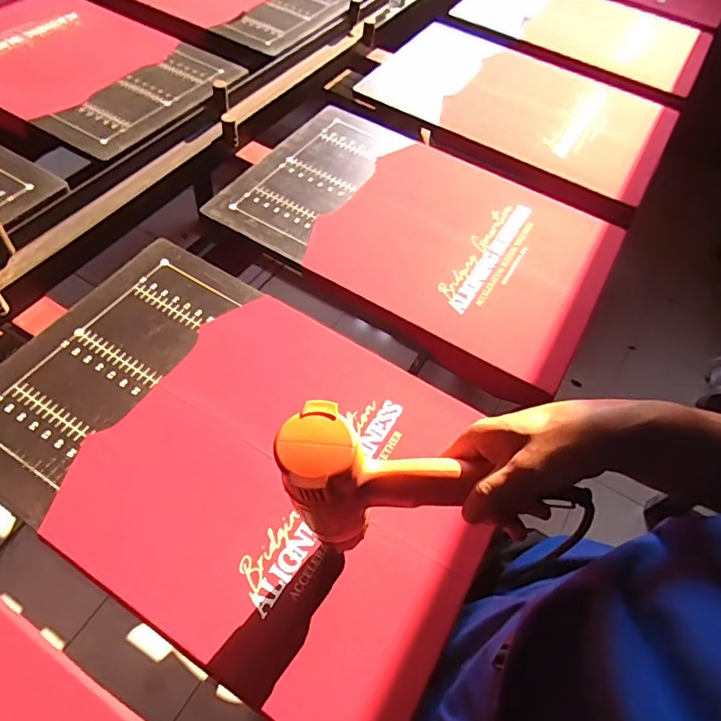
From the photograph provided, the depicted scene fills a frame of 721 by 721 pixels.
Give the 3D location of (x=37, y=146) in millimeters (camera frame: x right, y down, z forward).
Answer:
(-611, -404, 944)

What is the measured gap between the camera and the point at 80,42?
1.111 m

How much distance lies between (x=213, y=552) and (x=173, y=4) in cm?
133.3

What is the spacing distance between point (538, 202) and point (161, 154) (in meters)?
0.693

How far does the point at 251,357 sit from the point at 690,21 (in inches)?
72.15

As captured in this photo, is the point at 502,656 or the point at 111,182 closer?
the point at 502,656

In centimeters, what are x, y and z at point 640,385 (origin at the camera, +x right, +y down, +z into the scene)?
(111.8, 10.0, 214.9)

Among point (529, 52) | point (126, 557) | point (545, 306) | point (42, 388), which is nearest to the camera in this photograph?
point (126, 557)

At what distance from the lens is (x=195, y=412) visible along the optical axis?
60.9 centimetres

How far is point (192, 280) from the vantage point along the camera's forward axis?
0.746 metres

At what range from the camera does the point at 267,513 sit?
560mm

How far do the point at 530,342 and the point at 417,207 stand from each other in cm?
30.5

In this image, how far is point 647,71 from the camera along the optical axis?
5.560 feet

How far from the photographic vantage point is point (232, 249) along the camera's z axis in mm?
807

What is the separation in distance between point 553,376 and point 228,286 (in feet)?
1.549

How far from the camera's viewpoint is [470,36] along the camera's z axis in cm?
139.7

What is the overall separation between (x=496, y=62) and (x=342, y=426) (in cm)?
126.8

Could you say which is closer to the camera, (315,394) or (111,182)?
(315,394)

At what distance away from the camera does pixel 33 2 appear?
121.2 centimetres

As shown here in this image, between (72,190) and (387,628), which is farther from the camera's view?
(72,190)

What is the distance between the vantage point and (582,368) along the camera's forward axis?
2.101m

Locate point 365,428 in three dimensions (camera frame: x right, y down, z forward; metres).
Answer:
(0.005, 0.084, 0.640)

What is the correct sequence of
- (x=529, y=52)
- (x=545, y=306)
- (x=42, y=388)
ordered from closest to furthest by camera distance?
(x=42, y=388), (x=545, y=306), (x=529, y=52)
